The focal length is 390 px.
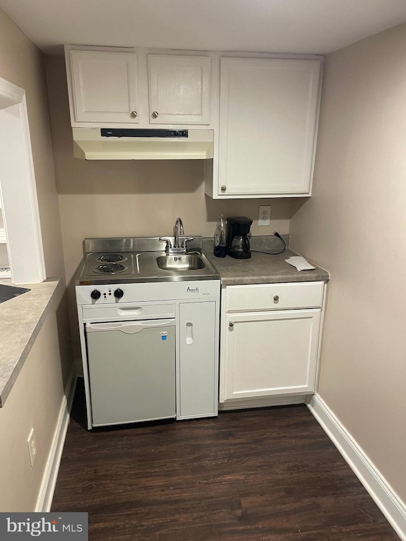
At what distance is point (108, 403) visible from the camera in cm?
229

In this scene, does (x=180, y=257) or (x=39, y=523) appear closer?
(x=39, y=523)

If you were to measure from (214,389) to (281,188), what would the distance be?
1.32 meters

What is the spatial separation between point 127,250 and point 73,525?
5.27 ft

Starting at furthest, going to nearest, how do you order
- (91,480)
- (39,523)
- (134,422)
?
(134,422) > (91,480) > (39,523)

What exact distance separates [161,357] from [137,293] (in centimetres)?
41

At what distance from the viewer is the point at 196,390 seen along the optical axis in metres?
2.39

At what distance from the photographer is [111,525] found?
69.7 inches

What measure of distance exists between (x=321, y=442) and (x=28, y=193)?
83.1 inches

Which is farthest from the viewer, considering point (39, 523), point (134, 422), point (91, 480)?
point (134, 422)

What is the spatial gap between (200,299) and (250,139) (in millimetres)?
1001

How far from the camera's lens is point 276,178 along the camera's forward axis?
7.95 feet

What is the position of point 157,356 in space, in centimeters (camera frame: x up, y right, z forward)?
(-50, -27, 226)

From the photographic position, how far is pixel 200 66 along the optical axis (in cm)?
215

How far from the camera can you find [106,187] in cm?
259

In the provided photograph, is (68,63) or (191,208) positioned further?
(191,208)

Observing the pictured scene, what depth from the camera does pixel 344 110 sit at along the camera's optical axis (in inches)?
82.2

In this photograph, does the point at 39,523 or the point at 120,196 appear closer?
the point at 39,523

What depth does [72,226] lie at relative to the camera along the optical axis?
2.62 meters

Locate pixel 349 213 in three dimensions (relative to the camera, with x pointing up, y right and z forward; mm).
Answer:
(305, 782, 2080)

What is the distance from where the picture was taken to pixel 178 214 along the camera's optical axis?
2719 millimetres

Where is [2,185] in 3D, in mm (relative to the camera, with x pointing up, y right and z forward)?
(404, -953, 1846)

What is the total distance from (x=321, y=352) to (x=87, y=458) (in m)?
1.52
